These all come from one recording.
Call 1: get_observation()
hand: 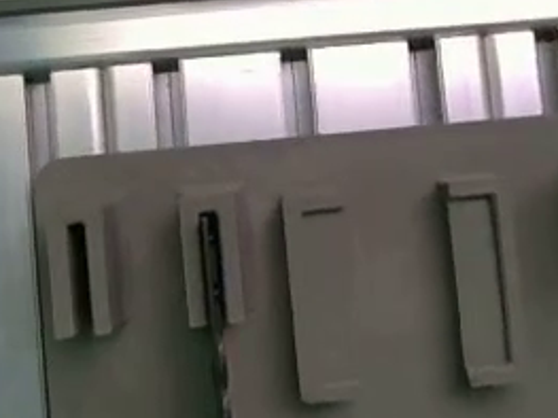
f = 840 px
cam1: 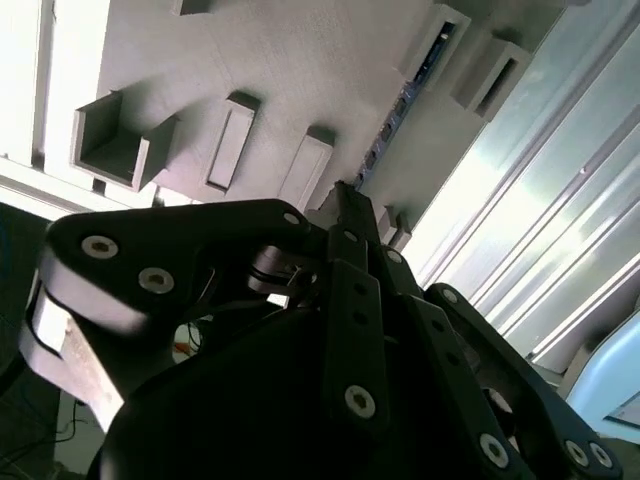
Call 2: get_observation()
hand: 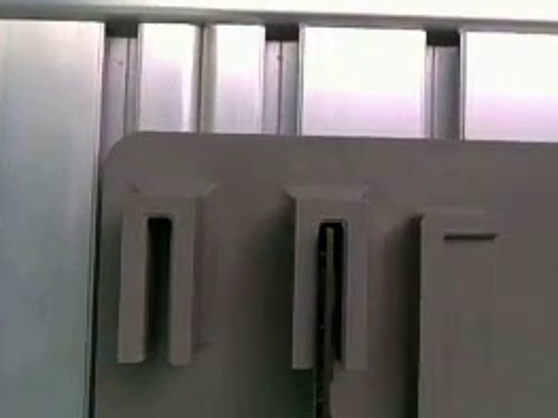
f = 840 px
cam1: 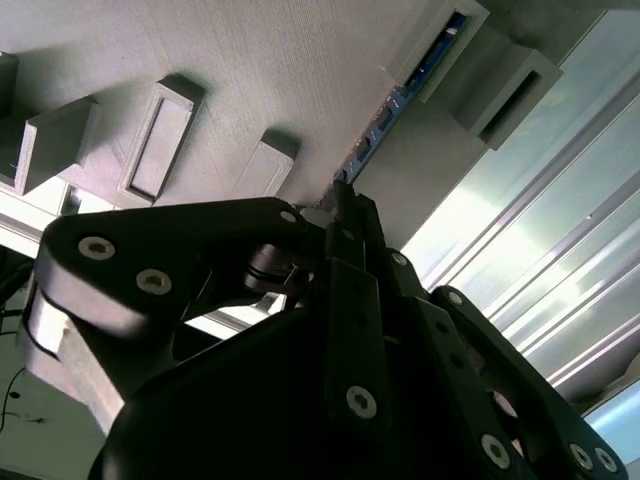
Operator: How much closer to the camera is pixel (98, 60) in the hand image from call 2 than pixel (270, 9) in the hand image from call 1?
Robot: 5.3 centimeters.
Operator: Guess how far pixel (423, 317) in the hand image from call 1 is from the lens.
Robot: 25.2 centimeters.
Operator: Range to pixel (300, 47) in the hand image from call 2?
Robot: 20.4 centimeters.
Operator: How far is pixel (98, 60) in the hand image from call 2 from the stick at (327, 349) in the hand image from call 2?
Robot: 8.7 centimeters.
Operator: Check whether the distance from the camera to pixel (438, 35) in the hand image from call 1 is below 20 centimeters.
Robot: No.
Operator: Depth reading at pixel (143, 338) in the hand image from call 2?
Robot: 17.6 centimeters.
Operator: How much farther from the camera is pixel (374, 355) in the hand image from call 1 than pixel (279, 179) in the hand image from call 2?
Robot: 5.5 centimeters.
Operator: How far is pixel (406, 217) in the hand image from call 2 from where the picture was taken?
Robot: 19.8 centimeters.
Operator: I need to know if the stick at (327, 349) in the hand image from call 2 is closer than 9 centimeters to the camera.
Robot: No.
